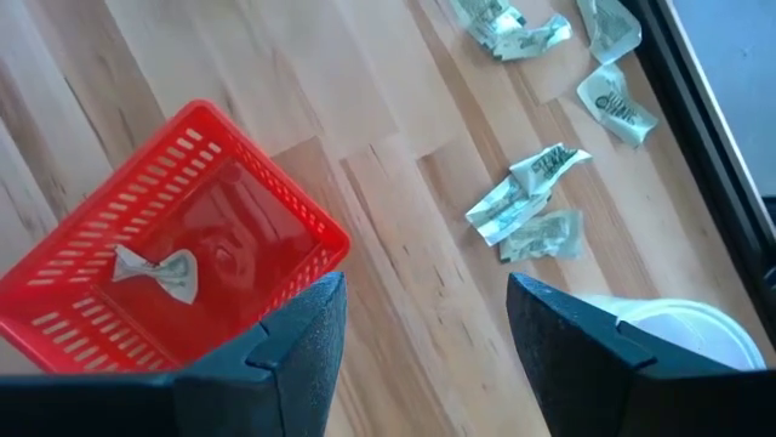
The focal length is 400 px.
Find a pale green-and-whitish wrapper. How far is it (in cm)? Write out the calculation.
Position in the image: (618, 113)
Edges: (592, 72), (642, 142)
Size in pixels = √((642 − 592)² + (142 − 72)²) = 86 px
True size ≈ 6.2 cm
Distance = focal length × true size ÷ size in pixels = 400 × 6.2 ÷ 86 = 28.8 cm
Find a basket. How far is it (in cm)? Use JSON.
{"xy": [200, 196], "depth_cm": 25.5}
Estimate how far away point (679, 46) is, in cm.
27.6
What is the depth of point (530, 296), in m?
0.09
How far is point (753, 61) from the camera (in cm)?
122.8
